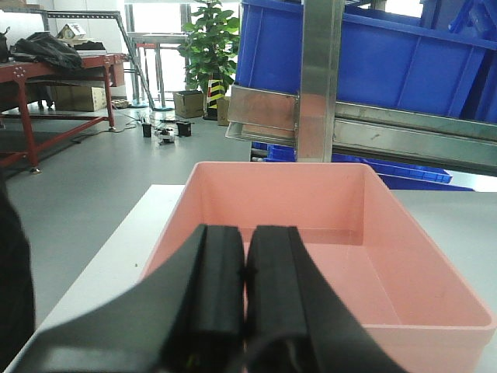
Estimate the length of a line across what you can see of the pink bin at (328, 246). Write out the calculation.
Actual size ~ 29.7 cm
Endpoints: (183, 192), (482, 303)
Apparent size = sqrt((482 - 183)**2 + (303 - 192)**2) = 319 px
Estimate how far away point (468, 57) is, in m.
0.707
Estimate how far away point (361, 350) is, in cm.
6.4
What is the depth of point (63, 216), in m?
2.231
